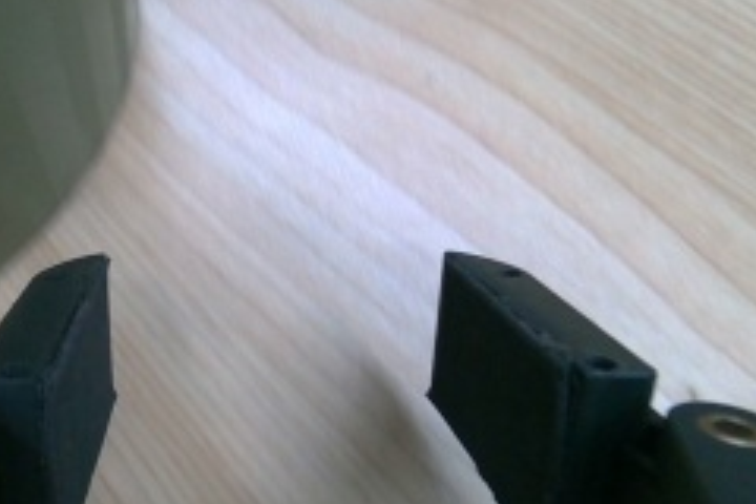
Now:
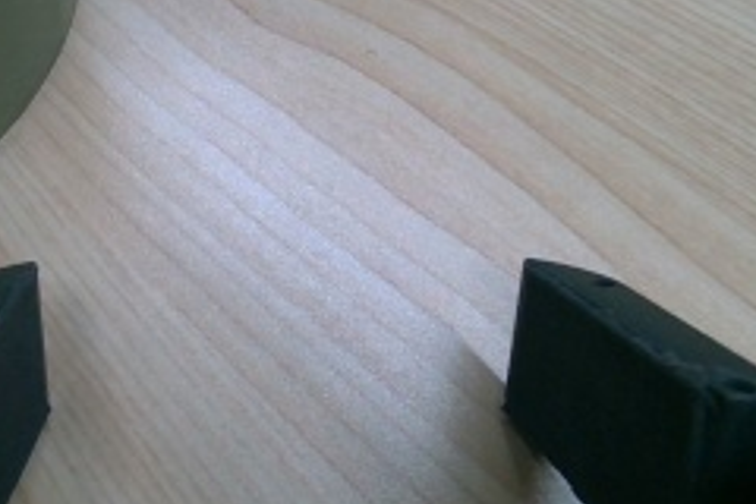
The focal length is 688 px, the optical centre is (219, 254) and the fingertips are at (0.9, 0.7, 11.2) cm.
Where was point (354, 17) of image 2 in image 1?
[412, 40]
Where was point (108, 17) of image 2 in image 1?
[171, 47]
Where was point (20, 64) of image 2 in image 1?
[93, 101]
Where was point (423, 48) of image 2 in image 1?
[483, 73]
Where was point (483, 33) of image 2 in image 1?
[541, 54]
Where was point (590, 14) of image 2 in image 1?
[649, 28]
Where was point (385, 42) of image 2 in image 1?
[445, 67]
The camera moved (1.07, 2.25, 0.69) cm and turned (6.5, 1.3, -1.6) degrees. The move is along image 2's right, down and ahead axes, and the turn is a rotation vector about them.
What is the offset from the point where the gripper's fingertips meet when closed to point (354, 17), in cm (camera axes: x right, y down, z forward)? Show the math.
Match in image 1: (412, 40)
Lens distortion: small
Without the rotation = (412, 40) rotated by (-6.5, -1.3, 1.6) degrees = (395, 129)
Parallax in y = 129 - 17 = 112 px
Pixels from centre = 129 - 254 = -125 px
Depth = (focal length · move down - pixels from centre · move ahead) / parallax = (688 · 2.25 - (-125) · 0.69) / 112 = (1548 - (-86.25)) / 112 = 1634.25 / 112 = 14.6 cm
Right of the camera = (x - centre x) · depth / focal length = (354 - 219) · 14.6 / 688 = 2.9 cm
Down from the camera = (y - centre y) · depth / focal length = (17 - 254) · 14.6 / 688 = -5.0 cm
From the fingertips = (right, down, depth) - fingertips = (2.9, -5.0, 14.6) - (0.9, 0.7, 11.2) = (2.0, -5.7, 3.4) cm
Between the fingers? no
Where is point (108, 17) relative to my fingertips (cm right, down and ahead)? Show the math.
Match in image 1: (171, 47)
Lens distortion: small
Without the rotation = (171, 47) rotated by (-6.5, -1.3, 1.6) degrees = (161, 128)
Parallax in y = 128 - 17 = 111 px
Pixels from centre = 128 - 254 = -126 px
Depth = (focal length · move down - pixels from centre · move ahead) / parallax = (688 · 2.25 - (-126) · 0.69) / 111 = (1548 - (-86.94)) / 111 = 1634.94 / 111 = 14.7 cm
Right of the camera = (x - centre x) · depth / focal length = (108 - 219) · 14.7 / 688 = -2.4 cm
Down from the camera = (y - centre y) · depth / focal length = (17 - 254) · 14.7 / 688 = -5.1 cm
From the fingertips = (right, down, depth) - fingertips = (-2.4, -5.1, 14.7) - (0.9, 0.7, 11.2) = (-3.3, -5.8, 3.5) cm
Between the fingers? no
